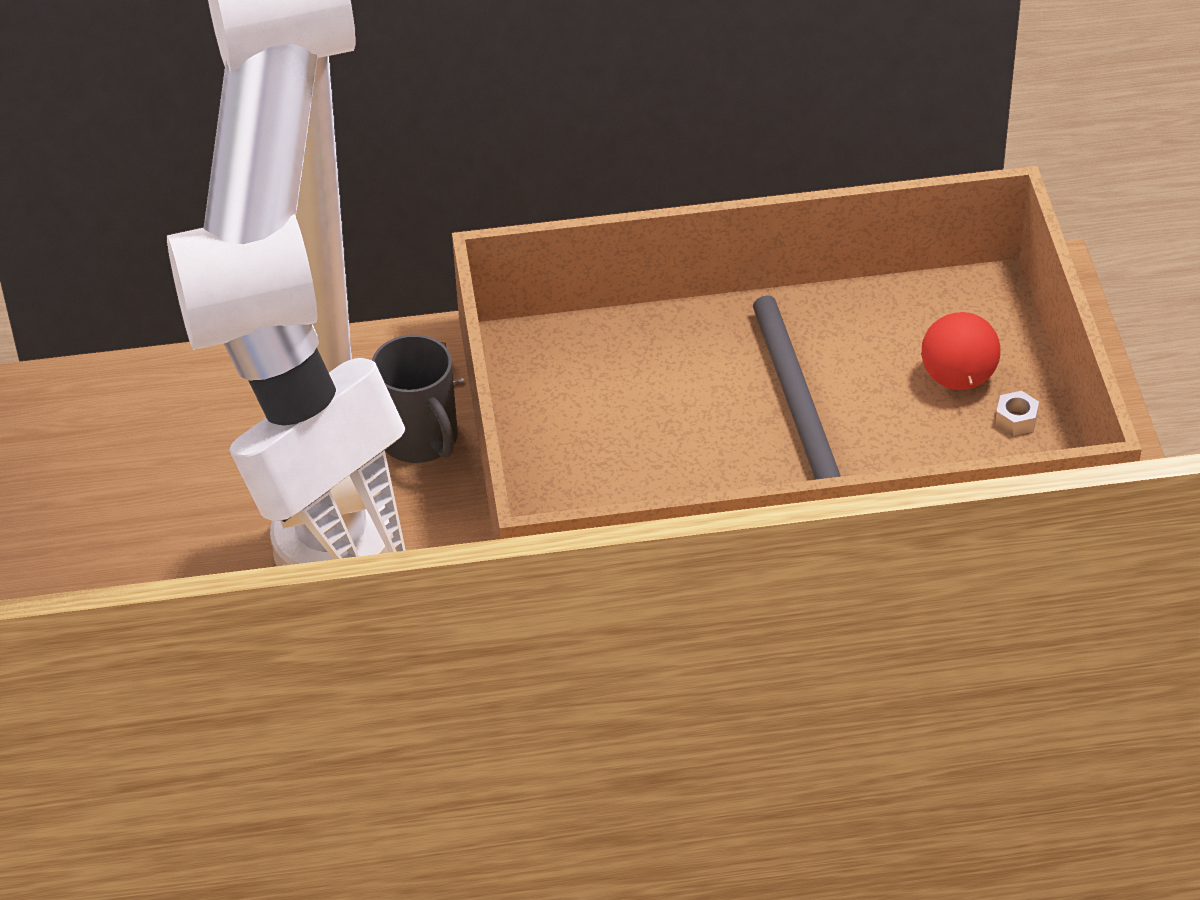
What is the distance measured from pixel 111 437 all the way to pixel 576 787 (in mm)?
705

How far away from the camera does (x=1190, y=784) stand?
264.9cm

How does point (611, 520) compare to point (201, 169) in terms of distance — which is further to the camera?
point (201, 169)

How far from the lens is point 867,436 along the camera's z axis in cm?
292.8

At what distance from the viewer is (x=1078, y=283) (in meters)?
2.90

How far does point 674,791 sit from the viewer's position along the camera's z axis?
2.55 metres

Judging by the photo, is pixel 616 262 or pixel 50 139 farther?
pixel 50 139

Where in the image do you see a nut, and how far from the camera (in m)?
(1017, 421), 2.909 m

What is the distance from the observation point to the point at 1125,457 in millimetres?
2754

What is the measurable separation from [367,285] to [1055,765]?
3.984 feet

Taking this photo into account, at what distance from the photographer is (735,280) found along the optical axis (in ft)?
10.04

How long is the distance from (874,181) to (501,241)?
2.206 feet

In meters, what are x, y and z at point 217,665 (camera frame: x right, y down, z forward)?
(-0.302, 0.170, 2.339)

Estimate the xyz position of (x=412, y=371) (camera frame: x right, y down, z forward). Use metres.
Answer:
(-0.186, -0.078, 2.936)

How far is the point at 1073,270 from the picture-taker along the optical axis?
9.558 ft

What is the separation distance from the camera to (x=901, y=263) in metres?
3.08

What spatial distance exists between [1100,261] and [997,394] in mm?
1176

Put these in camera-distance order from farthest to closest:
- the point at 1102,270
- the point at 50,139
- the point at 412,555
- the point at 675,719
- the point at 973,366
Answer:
the point at 1102,270, the point at 50,139, the point at 973,366, the point at 675,719, the point at 412,555
